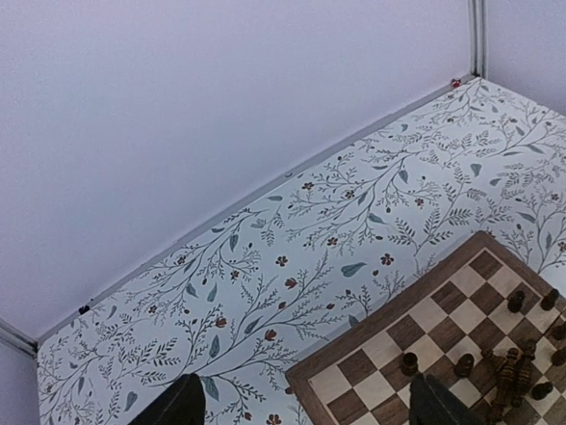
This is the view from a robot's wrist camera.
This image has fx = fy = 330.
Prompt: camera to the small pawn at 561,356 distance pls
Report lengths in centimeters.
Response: That's 22.9 centimeters.

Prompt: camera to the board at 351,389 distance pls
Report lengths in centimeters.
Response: That's 29.1 centimeters.

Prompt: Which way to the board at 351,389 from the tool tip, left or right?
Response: I'd say right.

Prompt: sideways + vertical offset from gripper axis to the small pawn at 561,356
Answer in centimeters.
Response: It's 24.3 centimeters to the right and 12.2 centimeters down in the gripper's frame.

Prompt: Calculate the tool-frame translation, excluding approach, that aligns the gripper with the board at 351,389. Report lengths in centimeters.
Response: To center the board at 351,389 on the tool axis, the gripper moves 4.4 centimeters to the right and 18.1 centimeters down.

